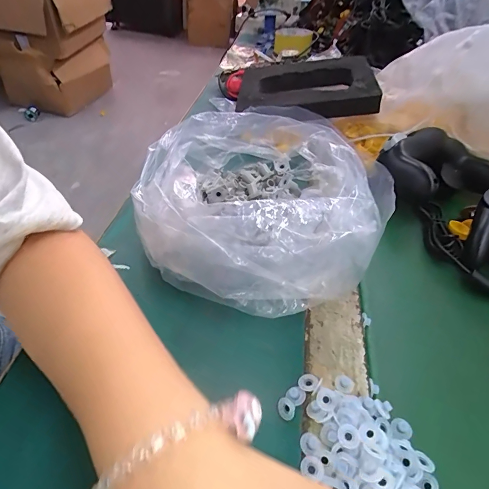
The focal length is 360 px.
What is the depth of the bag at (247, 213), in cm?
33.3
